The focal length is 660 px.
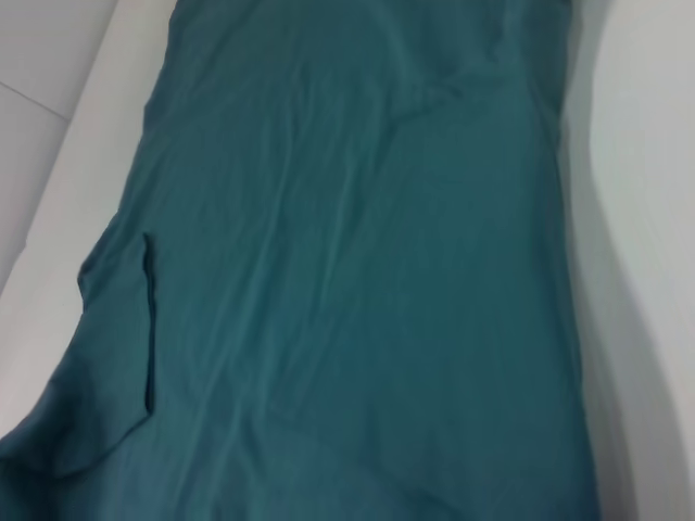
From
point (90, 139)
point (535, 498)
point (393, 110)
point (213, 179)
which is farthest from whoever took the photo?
point (90, 139)

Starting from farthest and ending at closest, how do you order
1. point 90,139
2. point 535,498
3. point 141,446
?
point 90,139, point 141,446, point 535,498

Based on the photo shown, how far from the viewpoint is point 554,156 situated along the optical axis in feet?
0.96

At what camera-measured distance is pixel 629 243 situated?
26.3 cm

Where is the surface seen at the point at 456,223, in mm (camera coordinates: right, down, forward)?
(49, -19, 315)

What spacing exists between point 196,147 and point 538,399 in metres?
0.42

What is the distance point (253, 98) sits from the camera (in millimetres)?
536

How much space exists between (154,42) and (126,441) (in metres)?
0.56

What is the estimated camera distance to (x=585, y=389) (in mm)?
260

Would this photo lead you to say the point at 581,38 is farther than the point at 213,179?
No

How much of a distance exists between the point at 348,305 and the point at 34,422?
0.33 meters

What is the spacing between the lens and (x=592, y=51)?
0.967 feet

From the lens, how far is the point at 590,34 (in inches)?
11.76

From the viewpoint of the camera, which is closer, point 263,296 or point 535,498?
point 535,498

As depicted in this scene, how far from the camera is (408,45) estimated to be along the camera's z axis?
15.56 inches

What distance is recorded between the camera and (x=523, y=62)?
1.027 feet

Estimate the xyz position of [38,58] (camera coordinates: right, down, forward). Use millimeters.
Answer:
(-479, -311, 1011)

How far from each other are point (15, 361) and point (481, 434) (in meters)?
0.62

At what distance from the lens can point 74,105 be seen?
104.2 centimetres

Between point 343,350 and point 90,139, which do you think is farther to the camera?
point 90,139

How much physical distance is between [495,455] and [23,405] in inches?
21.39

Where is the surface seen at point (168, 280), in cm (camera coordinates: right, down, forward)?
(-14.3, 1.4, 51.0)

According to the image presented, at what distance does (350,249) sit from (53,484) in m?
0.33
